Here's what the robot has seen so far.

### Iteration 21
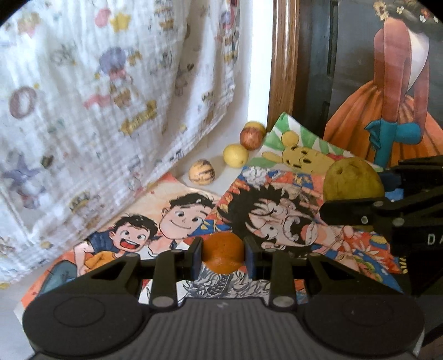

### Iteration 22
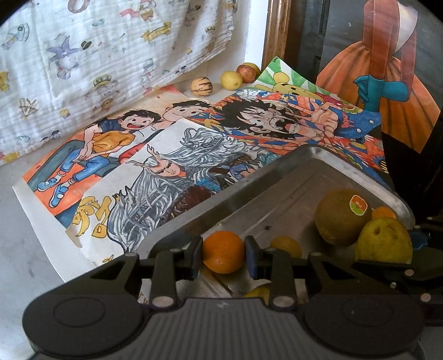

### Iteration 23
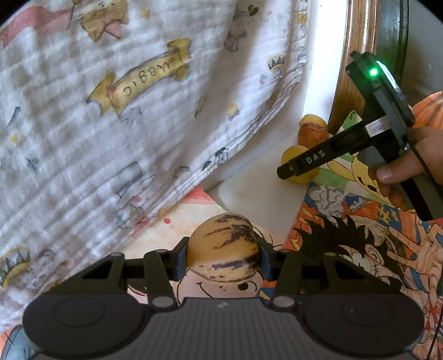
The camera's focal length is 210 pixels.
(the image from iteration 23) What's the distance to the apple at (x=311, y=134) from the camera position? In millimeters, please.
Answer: Roughly 351 mm.
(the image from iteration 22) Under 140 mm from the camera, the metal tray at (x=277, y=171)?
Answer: nope
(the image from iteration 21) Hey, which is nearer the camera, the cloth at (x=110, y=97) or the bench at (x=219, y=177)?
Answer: The cloth, by the look of it.
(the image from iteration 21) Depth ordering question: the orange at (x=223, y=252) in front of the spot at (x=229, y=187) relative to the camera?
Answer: yep
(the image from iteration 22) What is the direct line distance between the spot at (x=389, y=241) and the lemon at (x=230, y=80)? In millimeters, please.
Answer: Around 507 mm, point to point.
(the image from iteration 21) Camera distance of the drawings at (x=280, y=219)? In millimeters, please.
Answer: That's 348 mm.
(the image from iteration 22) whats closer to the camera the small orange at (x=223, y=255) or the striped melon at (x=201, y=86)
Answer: The small orange is closest.
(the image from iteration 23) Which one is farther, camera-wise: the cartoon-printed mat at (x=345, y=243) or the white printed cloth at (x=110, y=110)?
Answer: The cartoon-printed mat lies farther out.
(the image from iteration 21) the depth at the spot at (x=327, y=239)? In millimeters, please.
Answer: That's 304 mm.
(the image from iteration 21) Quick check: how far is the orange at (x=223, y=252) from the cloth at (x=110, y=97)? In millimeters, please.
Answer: Roughly 232 mm in a straight line.
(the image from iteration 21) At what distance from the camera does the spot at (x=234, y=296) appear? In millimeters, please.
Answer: About 231 mm.
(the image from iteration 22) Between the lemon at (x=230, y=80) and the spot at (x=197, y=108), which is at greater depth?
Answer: The lemon at (x=230, y=80) is farther.
